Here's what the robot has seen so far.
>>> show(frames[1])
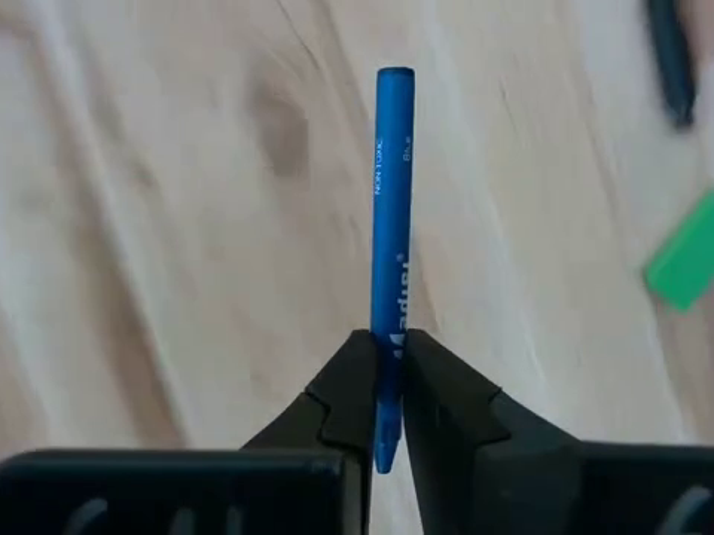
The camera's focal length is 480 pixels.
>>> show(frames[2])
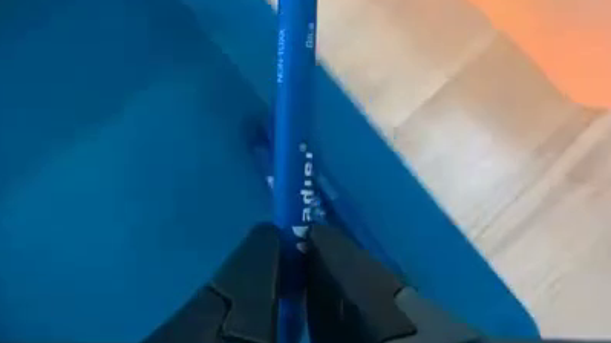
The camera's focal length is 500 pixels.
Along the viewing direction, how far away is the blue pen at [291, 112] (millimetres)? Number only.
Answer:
90
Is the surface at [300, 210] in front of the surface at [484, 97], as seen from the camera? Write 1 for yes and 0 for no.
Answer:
1
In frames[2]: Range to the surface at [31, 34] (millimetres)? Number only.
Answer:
215
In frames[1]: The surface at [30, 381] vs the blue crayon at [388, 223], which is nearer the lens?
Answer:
blue crayon at [388, 223]
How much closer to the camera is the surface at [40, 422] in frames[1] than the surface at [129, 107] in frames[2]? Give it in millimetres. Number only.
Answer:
53
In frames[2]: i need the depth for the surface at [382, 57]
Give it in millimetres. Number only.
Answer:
230
